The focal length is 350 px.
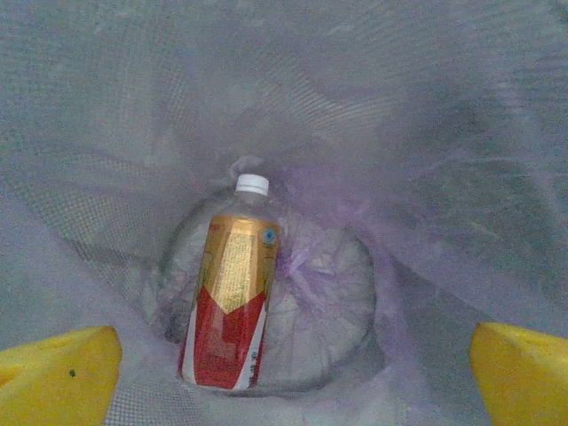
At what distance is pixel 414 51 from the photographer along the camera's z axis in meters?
0.140

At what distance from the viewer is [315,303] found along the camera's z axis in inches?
13.10

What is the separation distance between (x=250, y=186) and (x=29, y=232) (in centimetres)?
18.1

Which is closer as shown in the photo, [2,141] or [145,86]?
[2,141]

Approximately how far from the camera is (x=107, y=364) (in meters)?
0.088

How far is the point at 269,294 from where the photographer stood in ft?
0.985

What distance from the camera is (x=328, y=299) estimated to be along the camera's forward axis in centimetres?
33.0

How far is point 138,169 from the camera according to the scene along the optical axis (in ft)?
0.745

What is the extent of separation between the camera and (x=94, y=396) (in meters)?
0.083

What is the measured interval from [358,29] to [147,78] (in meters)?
0.104

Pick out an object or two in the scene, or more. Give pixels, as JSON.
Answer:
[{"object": "bin", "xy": [417, 133]}]

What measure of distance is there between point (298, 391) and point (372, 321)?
0.090 metres

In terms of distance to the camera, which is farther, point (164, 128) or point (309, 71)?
point (164, 128)

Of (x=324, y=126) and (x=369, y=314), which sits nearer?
(x=324, y=126)

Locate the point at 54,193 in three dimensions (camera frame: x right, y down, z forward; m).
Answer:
(-0.121, -0.011, 0.178)

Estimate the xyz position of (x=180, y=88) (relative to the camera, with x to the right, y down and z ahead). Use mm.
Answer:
(-59, -69, 191)

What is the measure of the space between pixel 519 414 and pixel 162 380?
0.825 feet

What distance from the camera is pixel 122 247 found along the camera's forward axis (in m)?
0.255
